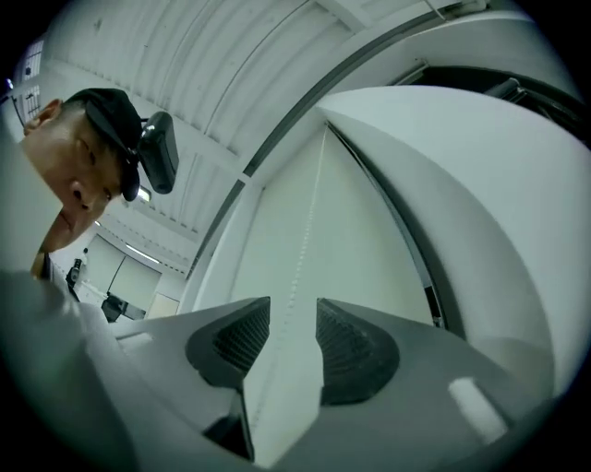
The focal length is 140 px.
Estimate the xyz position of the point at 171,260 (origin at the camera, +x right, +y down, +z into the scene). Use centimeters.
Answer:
(-337.5, 77.3, 303.5)

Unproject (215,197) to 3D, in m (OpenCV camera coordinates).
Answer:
(-1.036, -0.447, 1.647)

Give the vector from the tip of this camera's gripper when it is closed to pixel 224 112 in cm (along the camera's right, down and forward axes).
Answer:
(-61.2, -110.8, 81.7)

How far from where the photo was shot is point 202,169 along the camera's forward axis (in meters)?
1.34

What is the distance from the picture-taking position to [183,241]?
252.7 cm

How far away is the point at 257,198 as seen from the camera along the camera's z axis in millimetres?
1086

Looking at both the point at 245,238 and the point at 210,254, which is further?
the point at 210,254

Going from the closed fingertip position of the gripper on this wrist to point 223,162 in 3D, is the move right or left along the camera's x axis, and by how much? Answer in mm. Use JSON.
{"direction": "left", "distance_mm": 642}

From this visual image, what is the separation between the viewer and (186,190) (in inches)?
61.42

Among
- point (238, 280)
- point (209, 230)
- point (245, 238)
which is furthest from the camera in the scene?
point (209, 230)

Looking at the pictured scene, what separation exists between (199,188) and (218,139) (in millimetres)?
723

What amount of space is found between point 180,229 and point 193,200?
2.840 ft

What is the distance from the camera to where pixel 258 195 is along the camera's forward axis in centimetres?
110.8

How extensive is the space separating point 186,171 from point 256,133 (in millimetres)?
994

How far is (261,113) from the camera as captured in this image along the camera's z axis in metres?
0.95

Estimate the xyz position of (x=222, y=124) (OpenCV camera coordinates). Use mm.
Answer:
(-672, -984, 1009)

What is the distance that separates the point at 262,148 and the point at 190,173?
100.6 centimetres

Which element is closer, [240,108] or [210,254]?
[240,108]

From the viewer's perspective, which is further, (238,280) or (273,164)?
(273,164)

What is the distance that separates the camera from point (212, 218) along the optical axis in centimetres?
168.6

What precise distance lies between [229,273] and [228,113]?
1305mm

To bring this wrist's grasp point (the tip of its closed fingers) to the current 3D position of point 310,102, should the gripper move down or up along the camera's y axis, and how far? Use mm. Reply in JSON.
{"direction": "up", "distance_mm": 1009}

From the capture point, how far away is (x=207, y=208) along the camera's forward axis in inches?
70.93

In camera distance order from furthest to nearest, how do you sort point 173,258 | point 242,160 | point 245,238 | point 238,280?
1. point 173,258
2. point 242,160
3. point 245,238
4. point 238,280

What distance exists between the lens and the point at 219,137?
3.610ft

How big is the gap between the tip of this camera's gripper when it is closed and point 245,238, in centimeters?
79.3

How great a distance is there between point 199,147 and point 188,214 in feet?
4.31
